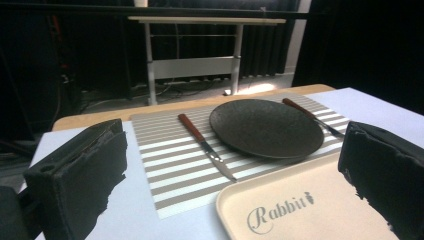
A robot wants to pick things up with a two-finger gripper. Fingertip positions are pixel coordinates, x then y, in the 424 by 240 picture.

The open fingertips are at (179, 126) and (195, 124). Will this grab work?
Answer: Yes

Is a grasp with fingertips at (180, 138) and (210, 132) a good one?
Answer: No

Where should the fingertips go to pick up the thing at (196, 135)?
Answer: [[182, 132], [199, 128]]

